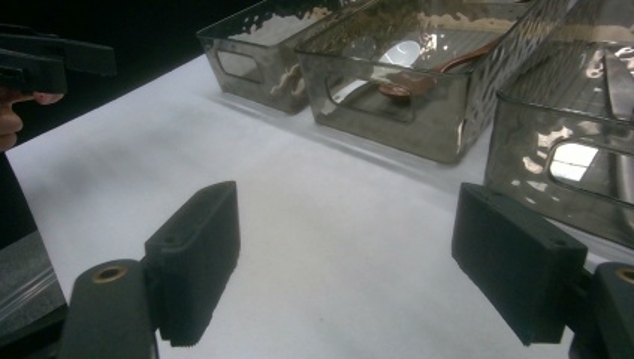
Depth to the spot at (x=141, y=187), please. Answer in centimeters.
31.4 centimeters
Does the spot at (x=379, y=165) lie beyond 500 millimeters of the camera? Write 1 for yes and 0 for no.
0
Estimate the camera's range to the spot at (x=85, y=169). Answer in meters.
0.360 meters
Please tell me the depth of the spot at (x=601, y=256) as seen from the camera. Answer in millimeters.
176 millimeters
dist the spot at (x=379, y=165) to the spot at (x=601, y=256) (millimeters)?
149 millimeters
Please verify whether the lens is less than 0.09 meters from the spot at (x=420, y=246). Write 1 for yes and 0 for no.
0
